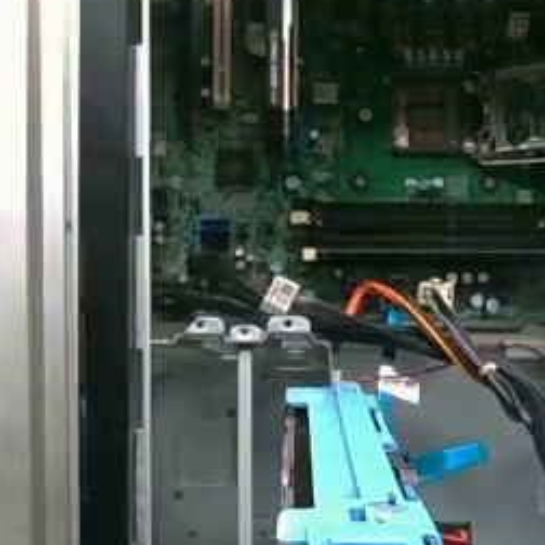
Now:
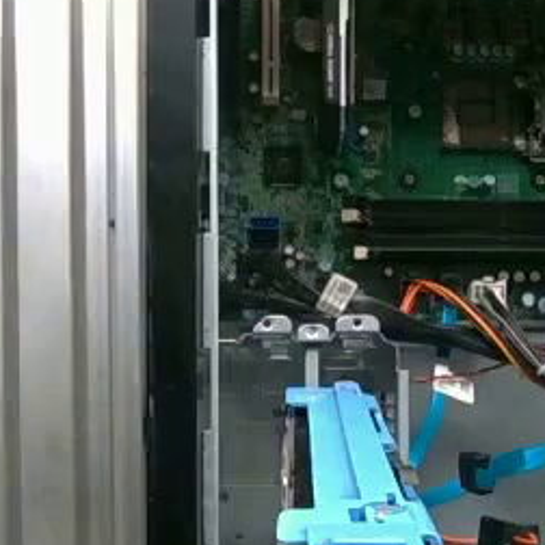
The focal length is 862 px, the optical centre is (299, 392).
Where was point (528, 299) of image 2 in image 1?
[477, 300]
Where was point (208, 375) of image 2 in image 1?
[140, 375]
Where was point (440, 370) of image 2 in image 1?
[384, 371]
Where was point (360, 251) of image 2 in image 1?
[308, 253]
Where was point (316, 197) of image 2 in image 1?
[268, 200]
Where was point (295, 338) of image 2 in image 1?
[228, 339]
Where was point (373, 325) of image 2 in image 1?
[303, 326]
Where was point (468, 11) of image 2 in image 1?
[418, 16]
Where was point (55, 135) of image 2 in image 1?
[12, 138]
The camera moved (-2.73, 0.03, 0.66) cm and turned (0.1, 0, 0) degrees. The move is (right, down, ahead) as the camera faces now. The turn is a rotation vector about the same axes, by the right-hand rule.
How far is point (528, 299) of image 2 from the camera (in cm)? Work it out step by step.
Match in image 1: (477, 300)
Lens distortion: small
Corrected for the turn = (477, 300) rotated by (-0.1, 0, 0) degrees = (477, 302)
Parallax in x = 477 - 528 = -51 px
Pixels from centre = 477 - 299 = 178 px
Depth = (focal length × move right - pixels from centre × move ahead) / parallax = (862 × (-2.73) - 178 × 0.66) / (-51) = (-2353.26 - 117.48) / (-51) = -2470.74 / (-51) = 48.4 cm
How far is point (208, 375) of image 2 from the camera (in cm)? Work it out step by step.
Match in image 1: (140, 375)
Lens distortion: small
Corrected for the turn = (140, 375) rotated by (-0.1, 0, 0) degrees = (140, 377)
Parallax in x = 140 - 208 = -68 px
Pixels from centre = 140 - 299 = -159 px
Depth = (focal length × move right - pixels from centre × move ahead) / parallax = (862 × (-2.73) - (-159) × 0.66) / (-68) = (-2353.26 - (-104.94)) / (-68) = -2248.32 / (-68) = 33.1 cm
